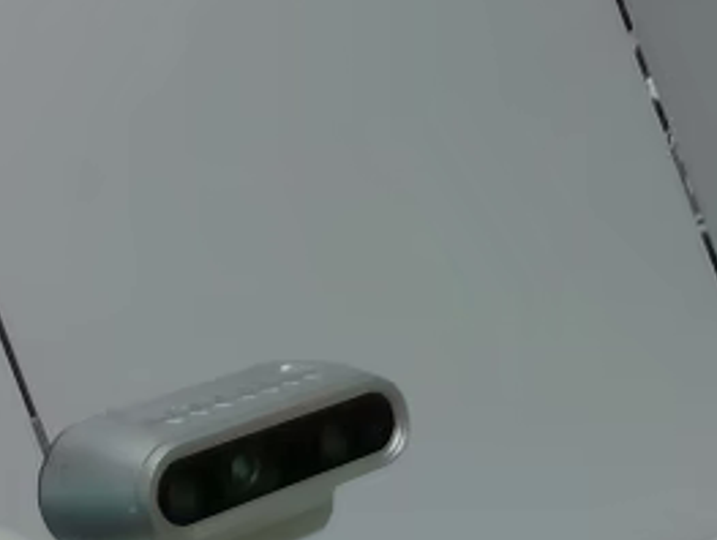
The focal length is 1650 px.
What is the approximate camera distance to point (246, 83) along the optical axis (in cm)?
93.6

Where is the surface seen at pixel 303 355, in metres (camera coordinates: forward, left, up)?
(0.936, 0.031, -0.049)

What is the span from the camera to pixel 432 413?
953 millimetres

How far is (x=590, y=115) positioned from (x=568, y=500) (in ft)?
0.758

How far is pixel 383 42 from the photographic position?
37.74 inches

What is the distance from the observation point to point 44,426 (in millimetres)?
897

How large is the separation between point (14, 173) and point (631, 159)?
0.364 metres

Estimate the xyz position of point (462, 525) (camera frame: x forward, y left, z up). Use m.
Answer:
(0.954, -0.060, -0.148)

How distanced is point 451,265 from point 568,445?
0.421 feet

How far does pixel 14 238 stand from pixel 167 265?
3.26 inches

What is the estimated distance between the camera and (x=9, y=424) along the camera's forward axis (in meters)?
0.892

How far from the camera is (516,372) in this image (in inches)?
38.12

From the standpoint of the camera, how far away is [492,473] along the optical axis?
0.961 meters

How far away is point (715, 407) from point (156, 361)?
34.1 centimetres

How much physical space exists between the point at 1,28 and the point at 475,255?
11.61 inches

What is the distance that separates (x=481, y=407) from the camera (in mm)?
961

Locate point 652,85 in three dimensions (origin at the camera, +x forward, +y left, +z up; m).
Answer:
(0.995, -0.179, 0.112)

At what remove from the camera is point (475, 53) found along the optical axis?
0.973 m
